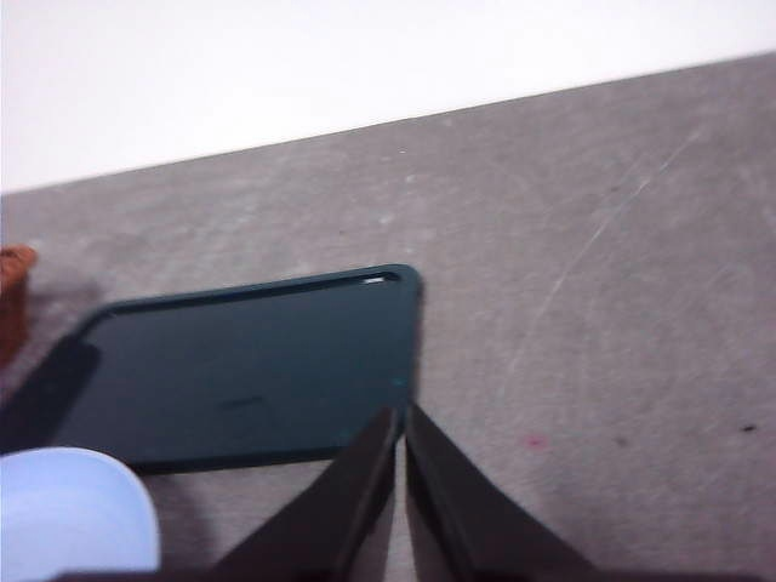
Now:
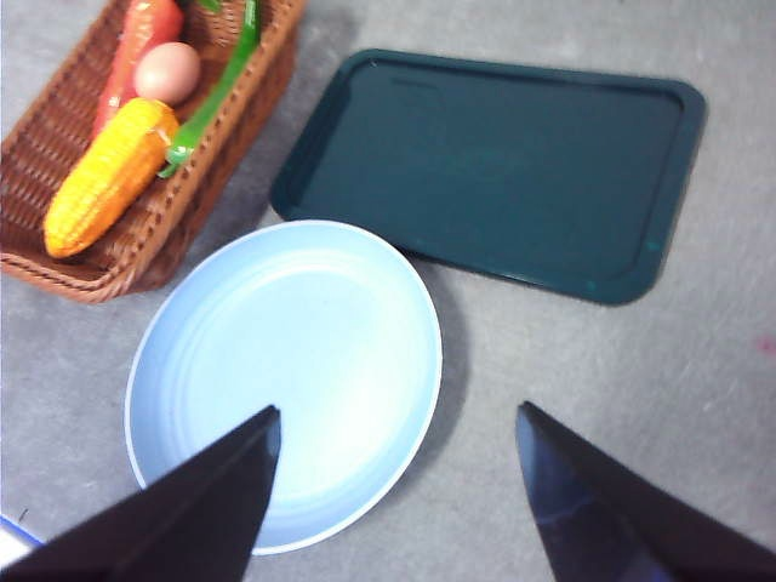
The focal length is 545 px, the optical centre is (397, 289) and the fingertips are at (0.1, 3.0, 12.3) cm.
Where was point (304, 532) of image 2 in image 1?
out of view
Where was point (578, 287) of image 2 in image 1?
[332, 439]
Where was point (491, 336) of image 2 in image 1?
[240, 533]
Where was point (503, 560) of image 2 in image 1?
out of view
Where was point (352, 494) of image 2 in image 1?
out of view
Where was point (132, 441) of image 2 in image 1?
out of view
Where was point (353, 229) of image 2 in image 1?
[54, 450]
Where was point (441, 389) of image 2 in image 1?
out of view
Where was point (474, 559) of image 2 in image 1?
out of view
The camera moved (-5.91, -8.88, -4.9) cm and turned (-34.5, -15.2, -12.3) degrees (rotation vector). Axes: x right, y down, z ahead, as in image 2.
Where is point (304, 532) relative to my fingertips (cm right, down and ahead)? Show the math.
In image 1: out of view, so can't triangulate
Depth ≈ 28.2 cm
Right of the camera = (x - centre x) · depth / focal length = (304 - 397) · 28.2 / 545 = -4.8 cm
Down from the camera = (y - centre y) · depth / focal length = (532 - 289) · 28.2 / 545 = 12.6 cm
From the fingertips = (right, down, depth) - fingertips = (-4.8, 12.6, 28.2) - (0.1, 3.0, 12.3) = (-4.9, 9.6, 15.9) cm
Is that point where the fingertips would close? no
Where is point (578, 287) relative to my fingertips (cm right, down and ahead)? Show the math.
In image 1: (332, 439)
Lens distortion: small
With the camera's turn undone = (332, 439) rotated by (34.5, 15.2, 12.3) degrees = (487, 99)
Disparity in y = 99 - 287 = -188 px
Pixels from centre = 99 - 289 = -190 px
Depth = (focal length · move down - pixels from centre · move ahead) / disparity = (545 · (-8.88) - (-190) · (-4.9)) / (-188) = (-4839.6 - 931) / (-188) = -5770.6 / (-188) = 30.7 cm
Right of the camera = (x - centre x) · depth / focal length = (578 - 397) · 30.7 / 545 = 10.2 cm
Down from the camera = (y - centre y) · depth / focal length = (287 - 289) · 30.7 / 545 = -0.1 cm
From the fingertips = (right, down, depth) - fingertips = (10.2, -0.1, 30.7) - (0.1, 3.0, 12.3) = (10.1, -3.1, 18.4) cm
Is that point where the fingertips would close? no
